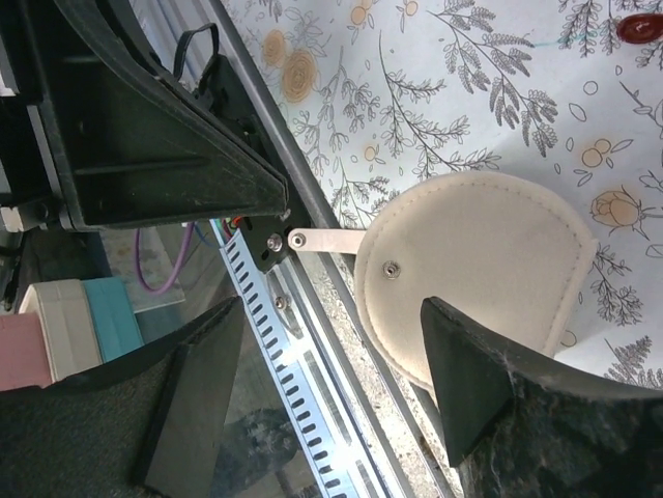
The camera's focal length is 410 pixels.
Query: Would you say the surface at (489, 46) is behind the surface at (189, 415), depth-wise, from the camera's view?
1) No
2) Yes
Result: 2) Yes
Query: Compared with the surface at (487, 476), is the surface at (435, 463) closer to the camera?
1) Yes
2) No
Result: 2) No
Query: Checking: how far is the surface at (419, 62) from my camera right now?
1) 41 cm
2) 9 cm
3) 24 cm
4) 15 cm
Result: 3) 24 cm
Query: Give me the range from the camera to the surface at (207, 212).
1) 9 cm
2) 17 cm
Result: 2) 17 cm
Query: What's the z-distance of the surface at (134, 341) from the camera?
1) 51 cm
2) 82 cm
Result: 1) 51 cm
Query: How far apart, point to point, are the surface at (435, 463) and the surface at (134, 341)?
1) 41 cm
2) 88 cm
Result: 1) 41 cm
